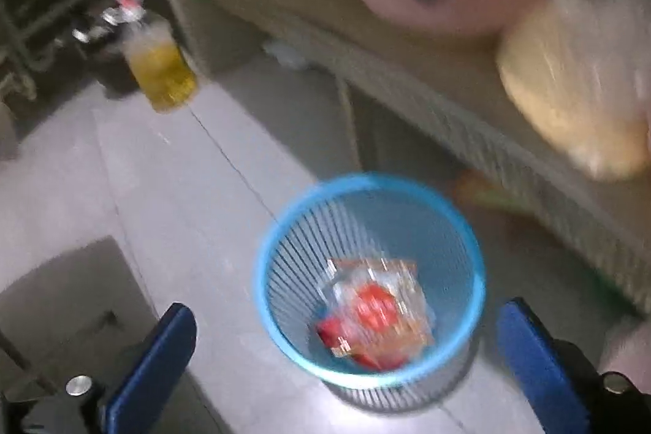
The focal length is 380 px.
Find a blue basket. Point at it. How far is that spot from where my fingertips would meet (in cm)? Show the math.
Where the fingertips would meet: pixel (347, 306), depth ≈ 12.9 cm
Blue basket: pixel (363, 213), depth ≈ 48.9 cm
Forward = object depth - fingertip depth = 48.9 - 12.9 = 36.0 cm
Right of the fingertips ≈ 2.4 cm
Down from the fingertips ≈ -2.2 cm
Distance = √(forward² + right² + down²) = √(36.0² + 2.4² + (-2.2)²) = 36.1 cm
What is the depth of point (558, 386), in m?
0.069
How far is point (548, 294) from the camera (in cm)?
55.4
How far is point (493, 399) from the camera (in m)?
0.480
